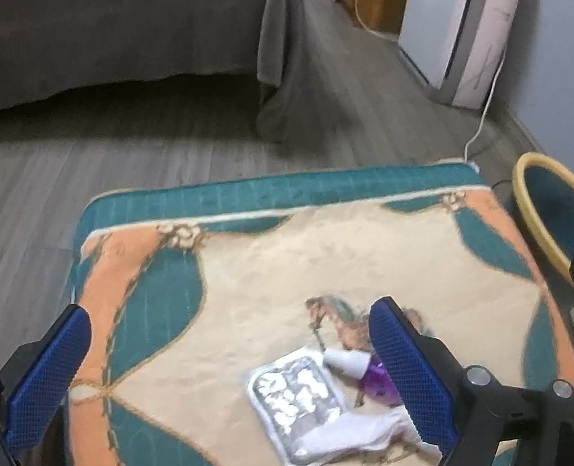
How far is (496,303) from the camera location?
329mm

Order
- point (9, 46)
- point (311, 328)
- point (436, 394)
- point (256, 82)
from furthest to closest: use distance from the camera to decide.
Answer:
point (256, 82) > point (9, 46) > point (311, 328) > point (436, 394)

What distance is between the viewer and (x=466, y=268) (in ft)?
1.163

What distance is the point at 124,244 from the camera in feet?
1.021

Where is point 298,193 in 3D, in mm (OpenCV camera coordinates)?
(13, -43, 379)

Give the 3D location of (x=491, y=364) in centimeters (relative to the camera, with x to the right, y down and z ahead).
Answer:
(20.9, 13.2, 28.8)

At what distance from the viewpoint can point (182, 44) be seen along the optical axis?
2.106 ft

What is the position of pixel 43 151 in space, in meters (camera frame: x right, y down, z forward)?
(-0.603, -0.199, 0.699)

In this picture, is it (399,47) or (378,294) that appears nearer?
(378,294)

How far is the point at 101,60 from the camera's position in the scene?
0.644 meters

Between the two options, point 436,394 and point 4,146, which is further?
point 4,146

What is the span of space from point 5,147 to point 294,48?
2.615 ft

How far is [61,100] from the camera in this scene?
0.836 metres

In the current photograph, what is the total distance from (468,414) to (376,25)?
5.744ft

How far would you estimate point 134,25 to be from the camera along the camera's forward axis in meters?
0.597

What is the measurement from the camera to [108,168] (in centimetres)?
69.4

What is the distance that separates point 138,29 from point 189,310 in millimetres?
635

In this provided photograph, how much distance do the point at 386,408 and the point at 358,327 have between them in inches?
3.19

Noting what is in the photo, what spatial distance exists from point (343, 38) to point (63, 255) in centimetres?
134.2

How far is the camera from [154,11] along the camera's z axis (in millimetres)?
581

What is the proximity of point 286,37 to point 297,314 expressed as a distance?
23.27 inches

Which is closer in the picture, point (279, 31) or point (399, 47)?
point (279, 31)

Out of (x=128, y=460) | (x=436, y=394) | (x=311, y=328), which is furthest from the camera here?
(x=311, y=328)
